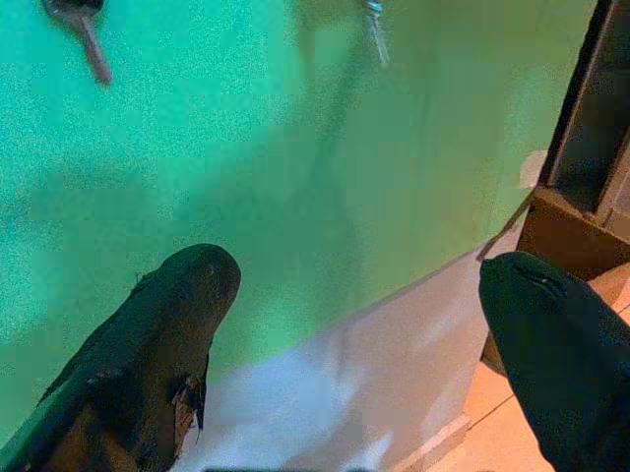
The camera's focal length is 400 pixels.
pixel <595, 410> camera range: 65 millimetres
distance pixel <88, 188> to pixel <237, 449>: 333 millimetres
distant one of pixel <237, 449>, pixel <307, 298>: Pixel <237, 449>
